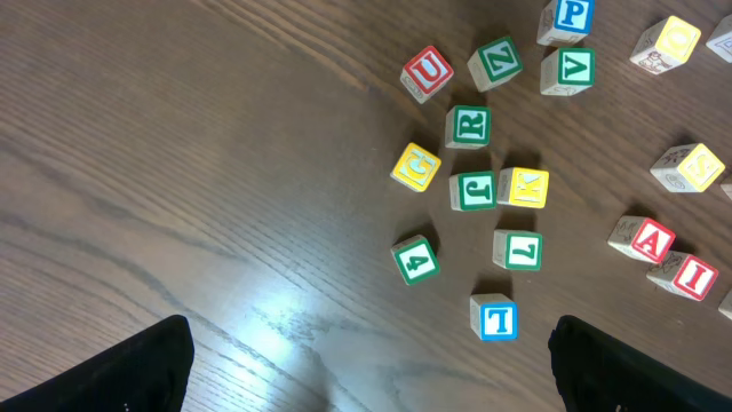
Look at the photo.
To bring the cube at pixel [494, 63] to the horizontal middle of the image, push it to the left.
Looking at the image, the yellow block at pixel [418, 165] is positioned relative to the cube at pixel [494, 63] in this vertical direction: down.
